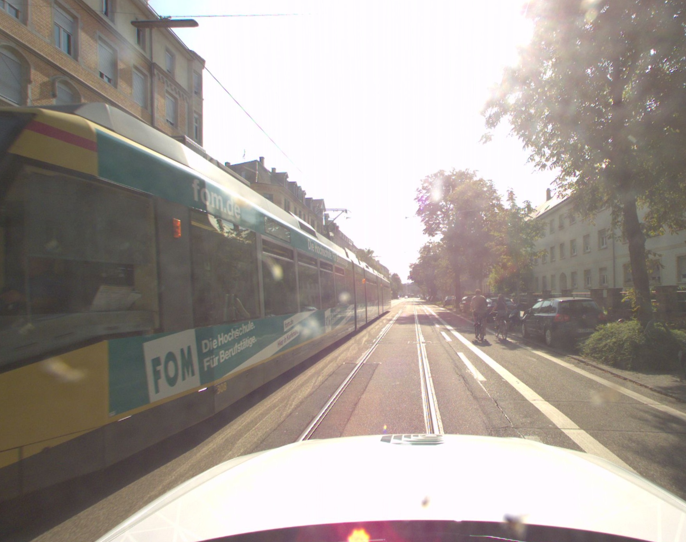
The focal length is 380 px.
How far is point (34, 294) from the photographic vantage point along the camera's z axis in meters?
4.72

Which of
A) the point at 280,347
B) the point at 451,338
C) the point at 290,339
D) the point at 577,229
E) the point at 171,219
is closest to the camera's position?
the point at 171,219

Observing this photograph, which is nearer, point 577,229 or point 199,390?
point 199,390

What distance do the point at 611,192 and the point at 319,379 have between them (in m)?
9.90

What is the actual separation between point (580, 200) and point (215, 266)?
10.7 meters

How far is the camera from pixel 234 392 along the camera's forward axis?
4.92 metres

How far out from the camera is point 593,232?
1129 inches

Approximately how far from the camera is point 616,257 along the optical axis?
988 inches

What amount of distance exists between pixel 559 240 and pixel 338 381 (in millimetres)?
36953

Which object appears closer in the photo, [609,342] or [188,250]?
[188,250]

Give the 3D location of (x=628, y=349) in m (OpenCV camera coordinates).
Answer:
(6.20, 1.69, 7.25)

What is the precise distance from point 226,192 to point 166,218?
5.05ft

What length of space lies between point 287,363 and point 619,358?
6.93 m

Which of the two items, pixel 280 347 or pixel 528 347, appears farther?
pixel 528 347

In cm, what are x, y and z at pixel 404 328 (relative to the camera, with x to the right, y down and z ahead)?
(305, 277, 1810)

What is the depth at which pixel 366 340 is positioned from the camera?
523 inches

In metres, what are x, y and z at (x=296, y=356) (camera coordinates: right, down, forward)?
(-0.83, 1.61, 7.31)

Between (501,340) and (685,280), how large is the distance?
48.4 feet

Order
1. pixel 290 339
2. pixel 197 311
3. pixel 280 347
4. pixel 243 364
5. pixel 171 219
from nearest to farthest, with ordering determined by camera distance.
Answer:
pixel 171 219
pixel 197 311
pixel 243 364
pixel 280 347
pixel 290 339

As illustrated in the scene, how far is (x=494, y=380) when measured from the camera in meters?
6.40

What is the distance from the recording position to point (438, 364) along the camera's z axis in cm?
816

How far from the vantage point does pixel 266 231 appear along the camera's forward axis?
6191 mm

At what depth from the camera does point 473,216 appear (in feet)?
87.5
